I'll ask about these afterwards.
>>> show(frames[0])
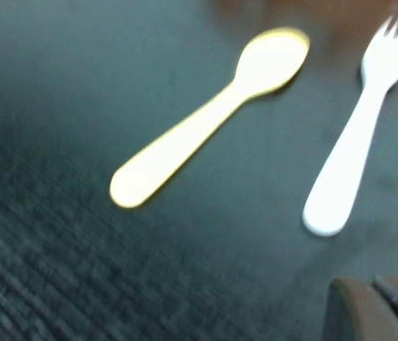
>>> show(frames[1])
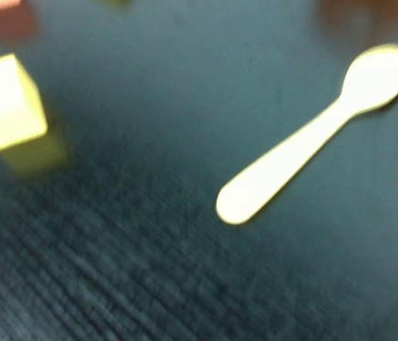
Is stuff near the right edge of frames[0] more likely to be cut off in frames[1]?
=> yes
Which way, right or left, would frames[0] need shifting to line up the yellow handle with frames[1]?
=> right
